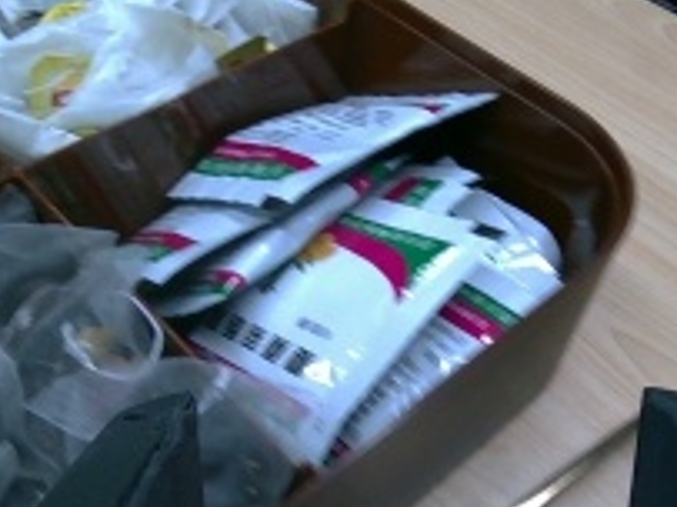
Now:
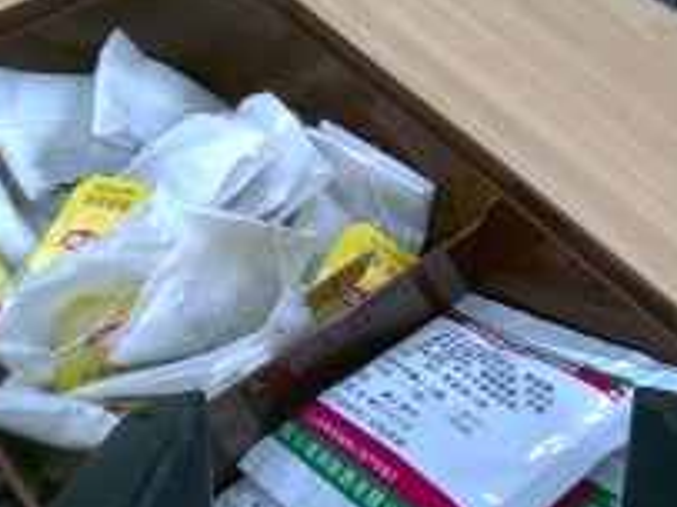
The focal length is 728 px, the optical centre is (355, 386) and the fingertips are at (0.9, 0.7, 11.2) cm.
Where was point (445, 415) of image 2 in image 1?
[315, 134]
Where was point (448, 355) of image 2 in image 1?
[323, 112]
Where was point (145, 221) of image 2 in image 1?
[96, 11]
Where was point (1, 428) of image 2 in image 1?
out of view
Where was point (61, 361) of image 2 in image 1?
[33, 99]
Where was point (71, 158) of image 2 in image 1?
out of view
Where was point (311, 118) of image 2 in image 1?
out of view
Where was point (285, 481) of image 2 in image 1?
[200, 188]
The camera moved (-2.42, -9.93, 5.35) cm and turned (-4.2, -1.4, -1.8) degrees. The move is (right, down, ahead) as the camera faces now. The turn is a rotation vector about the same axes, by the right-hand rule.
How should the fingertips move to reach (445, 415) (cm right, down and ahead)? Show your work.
Same point in image 1: (315, 134)
Lens distortion: small
Without the rotation = (315, 134) rotated by (4.2, 1.4, 1.8) degrees = (341, 72)
Disparity in y = 72 − 415 = -343 px
Pixels from centre = 72 − 386 = -314 px
Depth = (focal length × move down − pixels from centre × move ahead) / disparity = (728 × (-9.93) − (-314) × 5.35) / (-343) = (-7229.04 − (-1679.9)) / (-343) = -5549.14 / (-343) = 16.2 cm
Right of the camera = (x − centre x) × depth / focal length = (445 − 355) × 16.2 / 728 = 2.0 cm
Down from the camera = (y − centre y) × depth / focal length = (415 − 386) × 16.2 / 728 = 0.6 cm
Offset = (right, down, depth) − fingertips = (2.0, 0.6, 16.2) − (0.9, 0.7, 11.2) = (1.1, -0.1, 5.0) cm
Between the fingers? no
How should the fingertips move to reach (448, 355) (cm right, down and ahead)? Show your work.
Same point in image 1: (323, 112)
Lens distortion: small
Without the rotation = (323, 112) rotated by (4.2, 1.4, 1.8) degrees = (350, 49)
Disparity in y = 49 − 355 = -306 px
Pixels from centre = 49 − 386 = -337 px
Depth = (focal length × move down − pixels from centre × move ahead) / disparity = (728 × (-9.93) − (-337) × 5.35) / (-306) = (-7229.04 − (-1802.95)) / (-306) = -5426.09 / (-306) = 17.7 cm
Right of the camera = (x − centre x) × depth / focal length = (448 − 355) × 17.7 / 728 = 2.3 cm
Down from the camera = (y − centre y) × depth / focal length = (355 − 386) × 17.7 / 728 = -0.8 cm
Offset = (right, down, depth) − fingertips = (2.3, -0.8, 17.7) − (0.9, 0.7, 11.2) = (1.4, -1.5, 6.5) cm
Between the fingers? no
